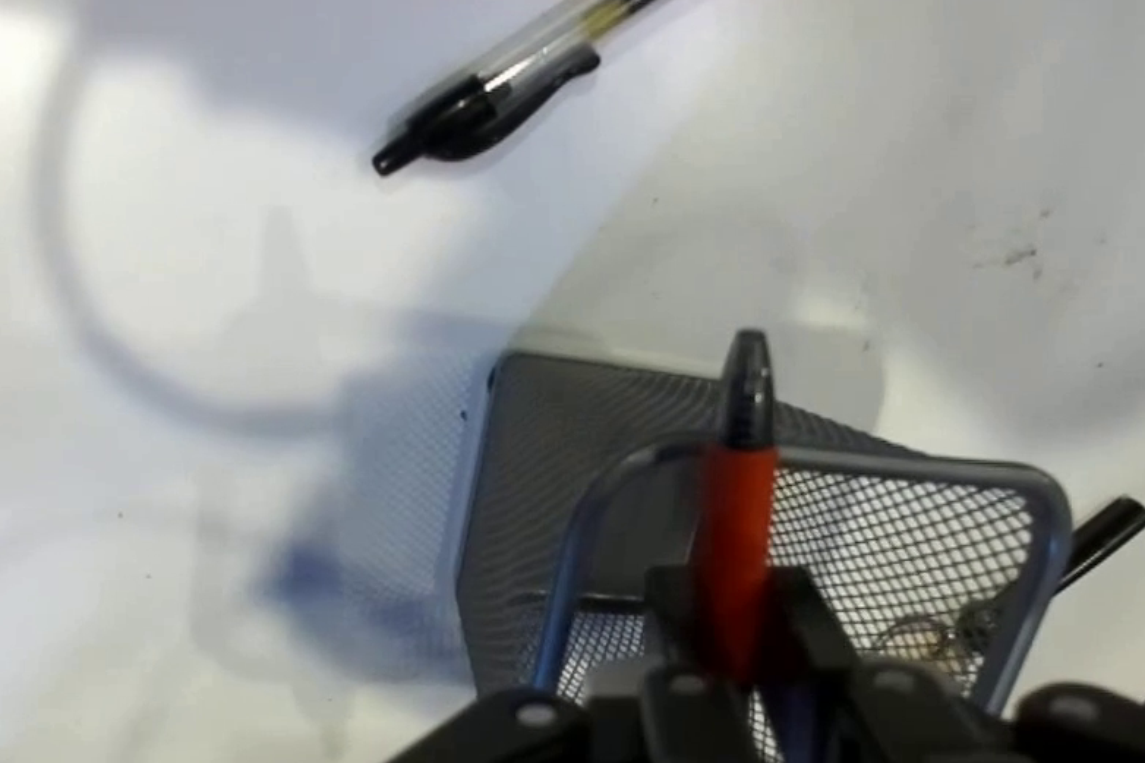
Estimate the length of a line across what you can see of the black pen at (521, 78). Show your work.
Real size ~ 1.5 cm
Edge pixels: (499, 47), (540, 106)
Apparent size = sqrt((540 - 499)**2 + (106 - 47)**2) = 72 px
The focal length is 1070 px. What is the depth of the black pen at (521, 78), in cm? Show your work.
Depth = focal length * real size / apparent size = 1070 * 1.5 / 72 = 22.3 cm
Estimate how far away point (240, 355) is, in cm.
24.9
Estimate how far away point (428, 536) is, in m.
0.28
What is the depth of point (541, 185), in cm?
25.1
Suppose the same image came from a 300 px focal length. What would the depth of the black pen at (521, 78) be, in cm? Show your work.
Depth = focal length * real size / apparent size = 300 * 1.5 / 72 = 6.2 cm
